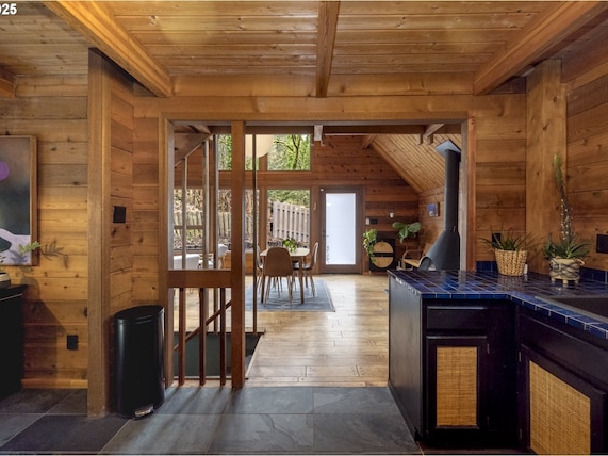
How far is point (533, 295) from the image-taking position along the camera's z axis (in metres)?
1.54

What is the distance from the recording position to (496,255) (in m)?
2.09

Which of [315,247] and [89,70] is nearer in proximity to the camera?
[89,70]

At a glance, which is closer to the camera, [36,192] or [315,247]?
[36,192]

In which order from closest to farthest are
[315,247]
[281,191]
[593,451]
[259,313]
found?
[593,451] < [259,313] < [315,247] < [281,191]

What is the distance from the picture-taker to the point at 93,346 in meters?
2.03

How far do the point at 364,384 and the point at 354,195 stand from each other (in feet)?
18.2

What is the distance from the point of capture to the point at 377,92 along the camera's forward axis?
227cm

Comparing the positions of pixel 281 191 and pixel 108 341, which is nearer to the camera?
pixel 108 341

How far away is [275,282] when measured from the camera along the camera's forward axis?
5.64 m

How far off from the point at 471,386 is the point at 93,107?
277 centimetres

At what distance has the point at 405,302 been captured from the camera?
1.88 metres

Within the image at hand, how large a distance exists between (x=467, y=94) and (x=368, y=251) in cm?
524

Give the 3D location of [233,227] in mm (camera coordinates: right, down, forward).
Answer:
(-541, -5, 2423)

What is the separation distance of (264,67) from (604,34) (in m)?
2.04

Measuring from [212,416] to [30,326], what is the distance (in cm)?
157

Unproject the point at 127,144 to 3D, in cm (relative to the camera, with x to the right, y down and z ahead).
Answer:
(-128, -61, 228)

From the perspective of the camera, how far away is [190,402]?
219cm

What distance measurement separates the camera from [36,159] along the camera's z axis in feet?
7.67

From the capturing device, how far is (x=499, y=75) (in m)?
1.95

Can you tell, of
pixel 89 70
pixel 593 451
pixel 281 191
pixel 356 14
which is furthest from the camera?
pixel 281 191

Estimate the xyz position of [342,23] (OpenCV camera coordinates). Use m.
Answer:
(0.21, -1.09, 1.66)

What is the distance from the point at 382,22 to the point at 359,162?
5.88 metres
